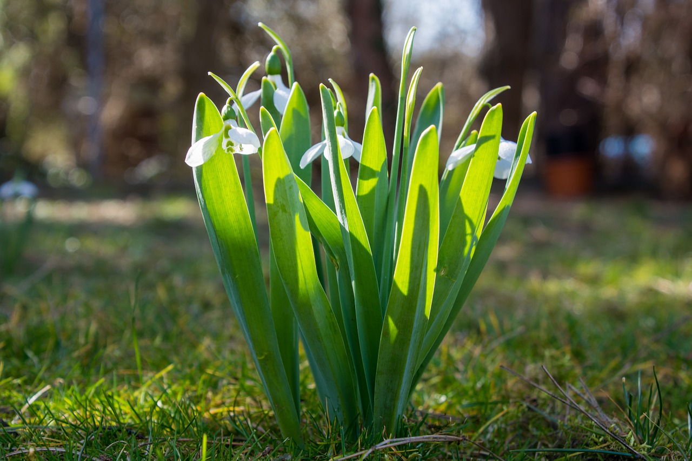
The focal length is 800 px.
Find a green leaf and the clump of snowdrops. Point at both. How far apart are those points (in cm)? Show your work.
Green leaf: pixel (242, 266), depth ≈ 32.0 cm
Clump of snowdrops: pixel (355, 231), depth ≈ 31.5 cm
Offset in the image plane ≈ 4.7 cm
Depth offset = 32.0 − 31.5 = 0.5 cm
Straight-line distance = √(offset in the image plane² + depth offset²) = √(4.7² + 0.5²) = 4.7 cm
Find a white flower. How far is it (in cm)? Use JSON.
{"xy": [501, 158], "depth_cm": 32.6}
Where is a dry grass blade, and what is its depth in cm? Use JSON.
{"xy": [576, 407], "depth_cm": 34.3}
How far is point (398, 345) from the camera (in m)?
0.317
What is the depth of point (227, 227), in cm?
31.5
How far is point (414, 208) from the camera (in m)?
0.295
